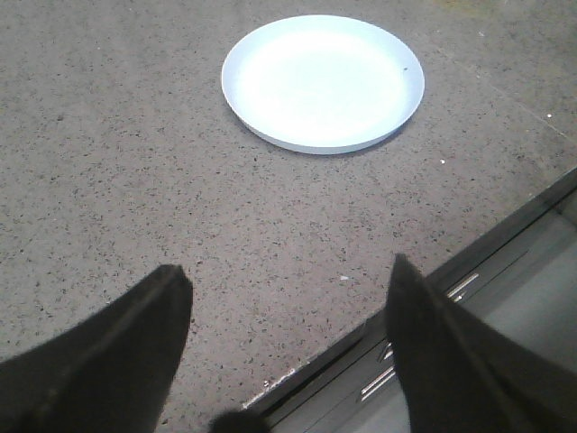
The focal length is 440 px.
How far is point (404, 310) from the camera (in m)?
0.11
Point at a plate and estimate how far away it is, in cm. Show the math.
Pixel: (325, 85)
Opposite edges: (222, 84), (424, 84)
Size in the image = 424 − 222 = 202 px
True size ≈ 18.2 cm
Distance = focal length × true size ÷ size in the image = 440 × 18.2 ÷ 202 = 39.6 cm
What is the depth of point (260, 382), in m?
0.27
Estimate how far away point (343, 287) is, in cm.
30.2
